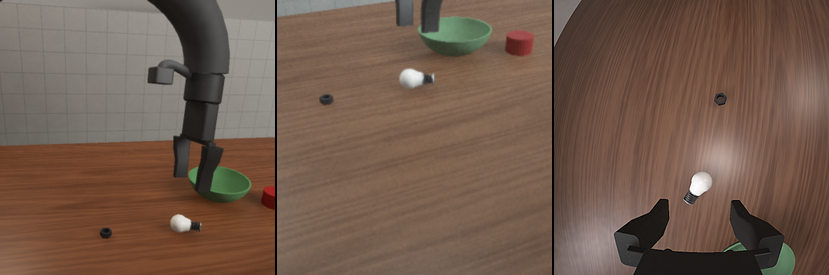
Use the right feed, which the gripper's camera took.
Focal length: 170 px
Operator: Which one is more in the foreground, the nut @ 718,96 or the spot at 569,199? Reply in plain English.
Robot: Looking at the nut @ 718,96 and the spot at 569,199, the camera sits closer to the nut @ 718,96.
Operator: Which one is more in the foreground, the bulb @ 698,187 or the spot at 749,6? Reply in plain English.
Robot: Looking at the bulb @ 698,187 and the spot at 749,6, the camera sits closer to the bulb @ 698,187.
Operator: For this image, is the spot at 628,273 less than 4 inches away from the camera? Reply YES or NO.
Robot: NO
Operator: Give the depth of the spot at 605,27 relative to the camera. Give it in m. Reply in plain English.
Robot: The spot at 605,27 sits 0.32 metres from the camera.
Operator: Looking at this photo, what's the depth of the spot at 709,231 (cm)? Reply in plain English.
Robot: The distance between the lens and the spot at 709,231 is 22 centimetres.
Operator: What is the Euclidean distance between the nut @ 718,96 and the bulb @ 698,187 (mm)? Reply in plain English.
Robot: Between the nut @ 718,96 and the bulb @ 698,187, the distance is 131 millimetres.
